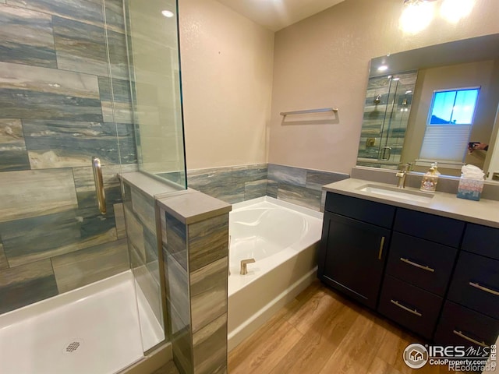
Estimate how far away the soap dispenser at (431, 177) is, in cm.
151.2
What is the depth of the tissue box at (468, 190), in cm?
133.3
